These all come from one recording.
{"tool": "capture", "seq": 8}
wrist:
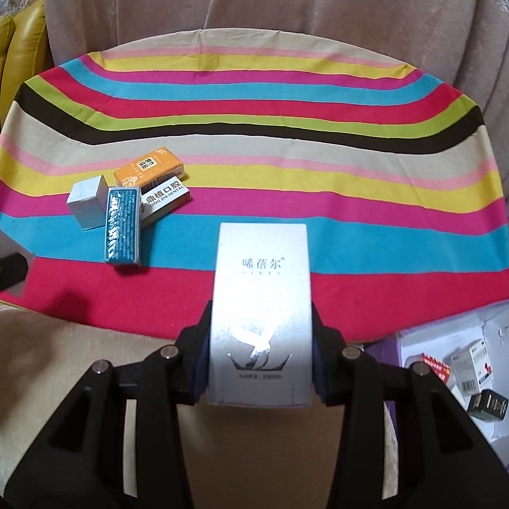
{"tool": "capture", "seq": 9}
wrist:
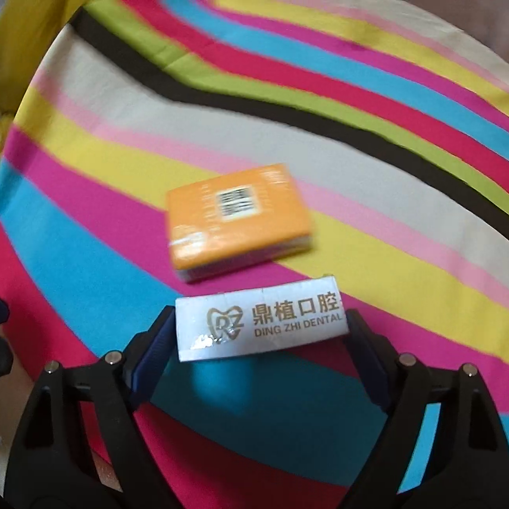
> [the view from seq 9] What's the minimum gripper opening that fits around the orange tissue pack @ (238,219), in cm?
My estimate is 7.0 centimetres.
